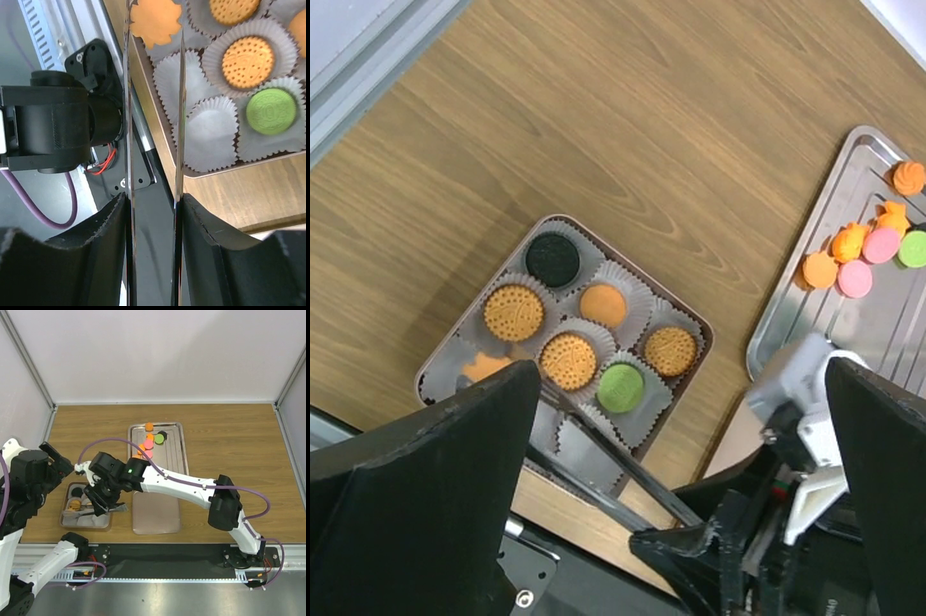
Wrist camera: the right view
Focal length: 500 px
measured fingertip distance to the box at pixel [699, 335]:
0.317 m.
